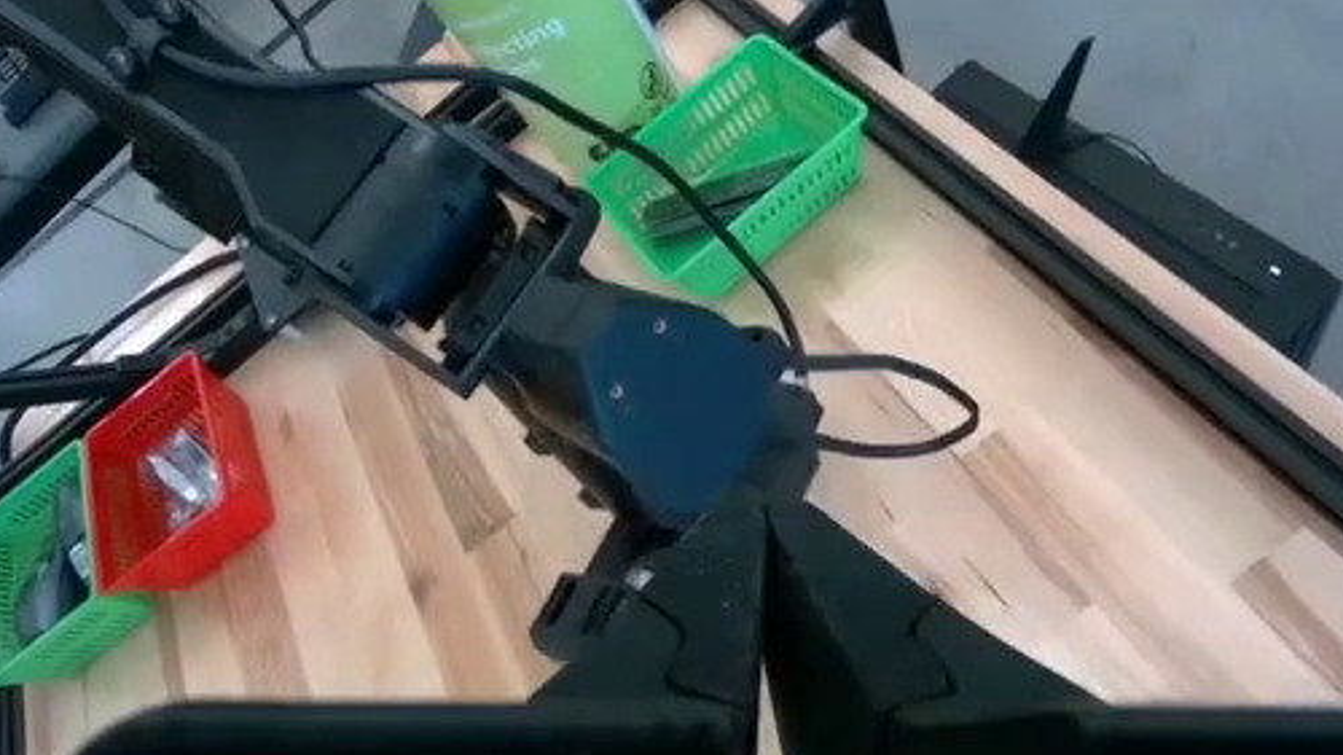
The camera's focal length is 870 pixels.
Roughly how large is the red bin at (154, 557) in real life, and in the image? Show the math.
Physical span ≈ 16.5 cm
Edges: (170, 368), (185, 587)
Span in pixels = √((185 − 170)² + (587 − 368)²) = 220 px
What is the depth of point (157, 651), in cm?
60.6
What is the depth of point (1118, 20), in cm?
150.2
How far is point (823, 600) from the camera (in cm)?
7.5
